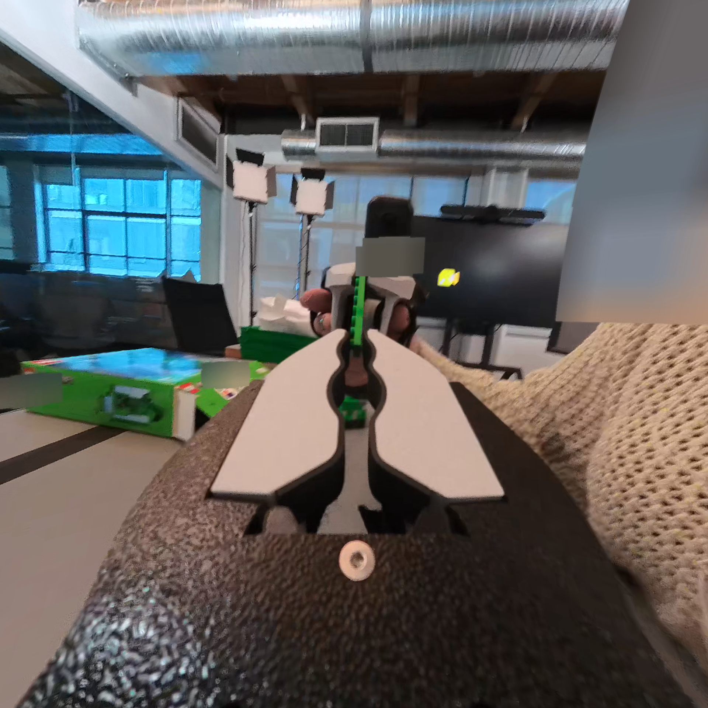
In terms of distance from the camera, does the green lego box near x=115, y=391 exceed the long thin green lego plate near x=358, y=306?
yep
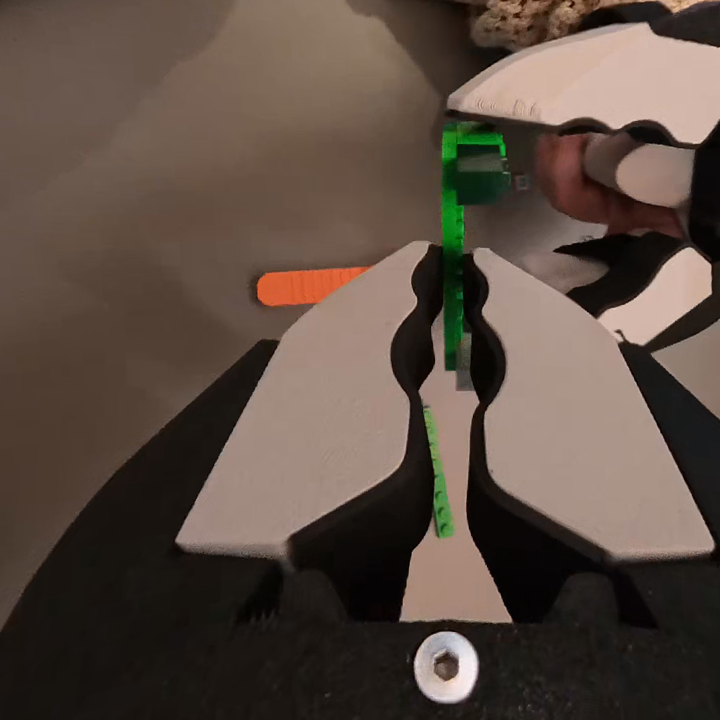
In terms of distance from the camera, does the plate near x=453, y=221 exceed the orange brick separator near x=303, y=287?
nope
